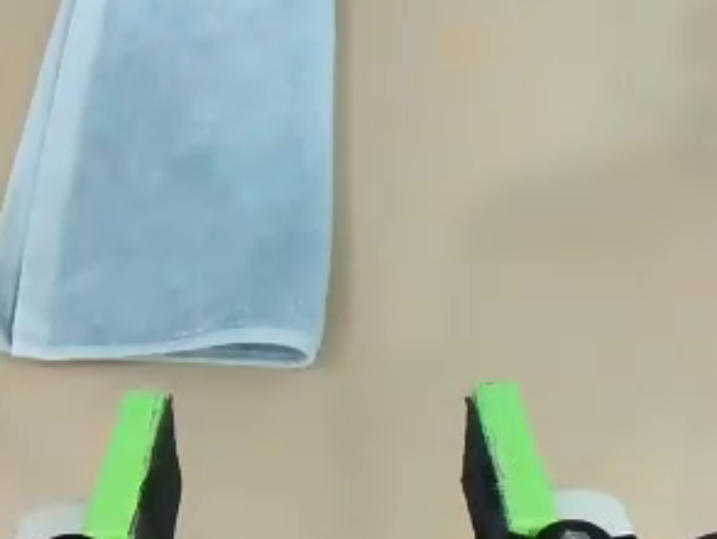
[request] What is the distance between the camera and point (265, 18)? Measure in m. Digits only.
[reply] 0.544
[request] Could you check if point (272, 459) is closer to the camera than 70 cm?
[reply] Yes.
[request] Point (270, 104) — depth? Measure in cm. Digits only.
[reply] 51.2
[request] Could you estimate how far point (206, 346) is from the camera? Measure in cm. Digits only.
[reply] 43.2
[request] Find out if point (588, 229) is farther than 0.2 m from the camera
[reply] Yes.
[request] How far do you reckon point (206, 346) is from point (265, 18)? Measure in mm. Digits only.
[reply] 227
